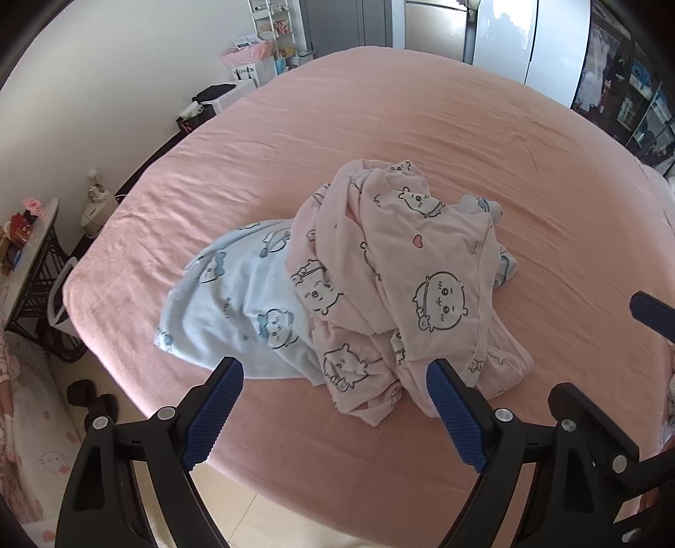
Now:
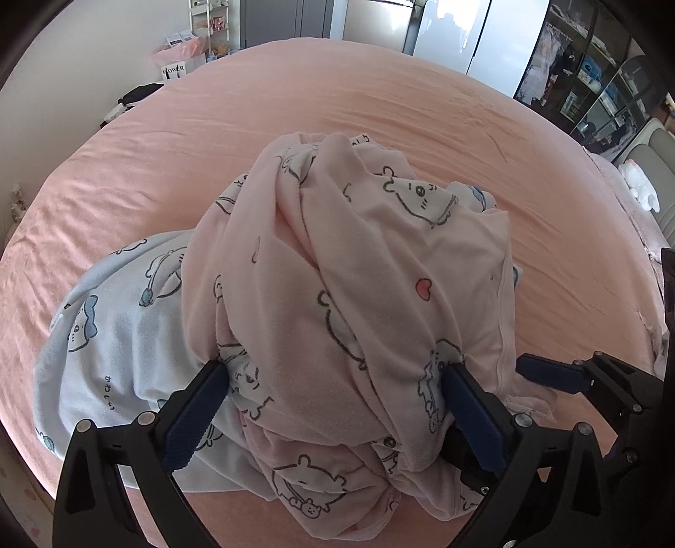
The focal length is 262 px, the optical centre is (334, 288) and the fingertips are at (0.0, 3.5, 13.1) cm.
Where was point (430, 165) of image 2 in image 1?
[463, 179]
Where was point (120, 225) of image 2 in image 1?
[230, 211]
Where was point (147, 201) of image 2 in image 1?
[251, 197]
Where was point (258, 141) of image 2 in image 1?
[336, 157]
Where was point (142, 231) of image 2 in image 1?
[249, 217]
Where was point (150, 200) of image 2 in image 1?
[254, 196]
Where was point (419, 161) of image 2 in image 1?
[455, 175]
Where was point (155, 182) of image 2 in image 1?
[256, 184]
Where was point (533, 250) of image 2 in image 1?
[541, 249]
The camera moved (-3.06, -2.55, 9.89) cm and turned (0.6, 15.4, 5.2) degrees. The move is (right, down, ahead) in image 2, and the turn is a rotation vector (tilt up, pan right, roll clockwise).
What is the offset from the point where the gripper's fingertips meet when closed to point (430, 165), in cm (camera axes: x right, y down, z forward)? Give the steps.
In image 1: (463, 179)
Lens distortion: too large to triangulate
Estimated depth: about 26.9 cm
Right of the camera: about 11.3 cm
Down from the camera: about -14.6 cm
Offset = (right, down, depth) - fingertips = (11.3, -14.6, 26.9) - (0.0, 3.5, 13.1) = (11.3, -18.1, 13.8) cm
Between the fingers? no
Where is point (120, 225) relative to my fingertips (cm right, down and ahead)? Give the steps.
In image 1: (230, 211)
Lens distortion: too large to triangulate
Estimated depth: about 17.5 cm
Right of the camera: about -19.6 cm
Down from the camera: about -5.8 cm
Offset = (right, down, depth) - fingertips = (-19.6, -5.8, 17.5) - (0.0, 3.5, 13.1) = (-19.6, -9.3, 4.4) cm
Between the fingers? no
